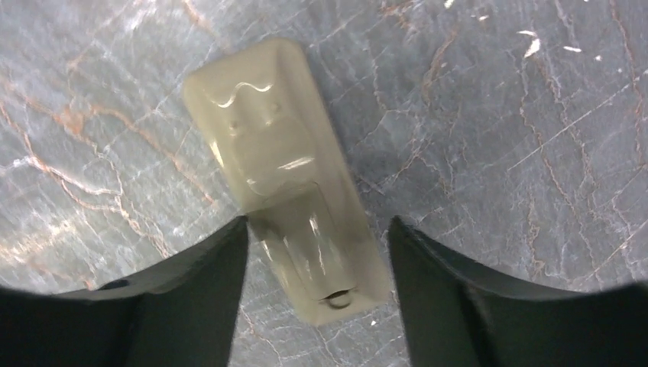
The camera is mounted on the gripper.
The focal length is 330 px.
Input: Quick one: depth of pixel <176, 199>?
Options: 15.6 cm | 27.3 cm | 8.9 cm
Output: 15.6 cm
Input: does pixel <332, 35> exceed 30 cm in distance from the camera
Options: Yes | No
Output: No
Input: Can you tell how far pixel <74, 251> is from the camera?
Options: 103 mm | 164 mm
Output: 164 mm
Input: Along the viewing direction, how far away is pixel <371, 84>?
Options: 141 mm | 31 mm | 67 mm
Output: 141 mm
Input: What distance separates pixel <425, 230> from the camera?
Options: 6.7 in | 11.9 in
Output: 6.7 in
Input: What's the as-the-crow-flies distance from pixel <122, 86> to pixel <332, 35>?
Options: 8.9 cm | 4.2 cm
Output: 8.9 cm
